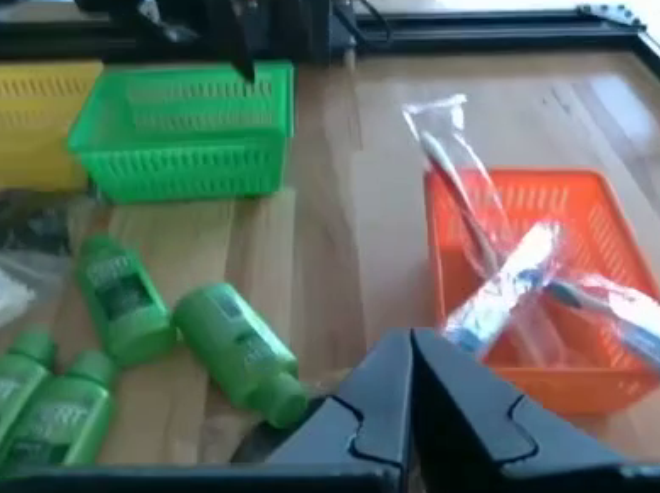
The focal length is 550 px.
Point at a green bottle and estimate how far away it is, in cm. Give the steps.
Position in the image: (128, 310)
Edges: (90, 310), (152, 286)
Span in pixels = sqrt((152 - 90)^2 + (310 - 286)^2) = 66 px
True span ≈ 3.6 cm
Distance from the camera = focal length * true span / span in pixels = 550 * 3.6 / 66 = 30.0 cm
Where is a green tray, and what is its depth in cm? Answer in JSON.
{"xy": [143, 124], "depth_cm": 45.3}
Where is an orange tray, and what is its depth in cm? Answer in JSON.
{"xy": [603, 380], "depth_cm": 24.3}
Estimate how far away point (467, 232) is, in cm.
32.1
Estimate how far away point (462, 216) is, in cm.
32.4
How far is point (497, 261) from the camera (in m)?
0.308
